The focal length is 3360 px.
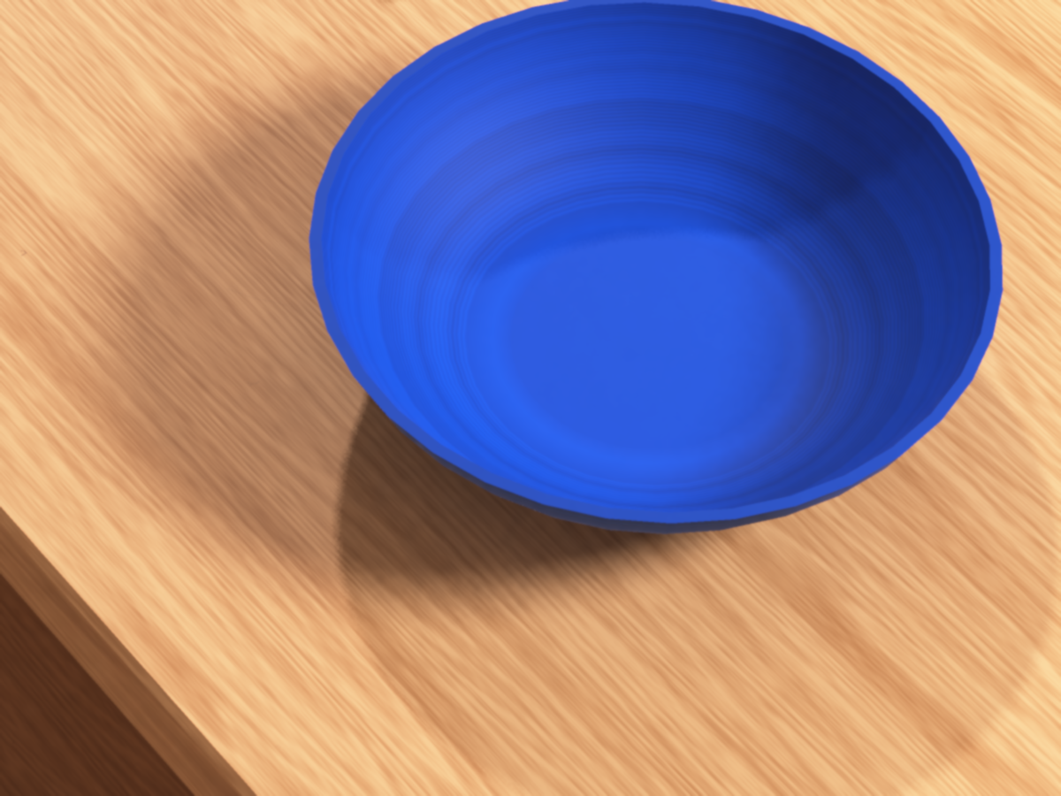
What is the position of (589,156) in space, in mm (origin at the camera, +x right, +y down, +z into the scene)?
(15, -62, 863)

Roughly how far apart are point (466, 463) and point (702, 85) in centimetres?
14.9

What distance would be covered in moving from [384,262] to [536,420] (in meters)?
0.06

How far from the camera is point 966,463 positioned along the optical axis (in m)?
0.82

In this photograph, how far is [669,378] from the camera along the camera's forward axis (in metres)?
0.83

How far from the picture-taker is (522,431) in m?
0.82

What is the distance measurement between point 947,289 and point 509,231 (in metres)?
0.11

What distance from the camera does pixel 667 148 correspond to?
86.4cm

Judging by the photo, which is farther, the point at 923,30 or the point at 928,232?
the point at 923,30

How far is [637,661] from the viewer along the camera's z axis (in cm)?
78.1

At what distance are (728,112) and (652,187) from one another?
0.089 ft

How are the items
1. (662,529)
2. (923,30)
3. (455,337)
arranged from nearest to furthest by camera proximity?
(662,529), (455,337), (923,30)

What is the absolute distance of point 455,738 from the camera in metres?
0.77

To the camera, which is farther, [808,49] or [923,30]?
[923,30]

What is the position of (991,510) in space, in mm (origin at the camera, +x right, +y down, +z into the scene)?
(111, 27, 811)

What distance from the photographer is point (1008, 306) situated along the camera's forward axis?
85.1 cm

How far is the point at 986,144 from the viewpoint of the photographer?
2.904 feet
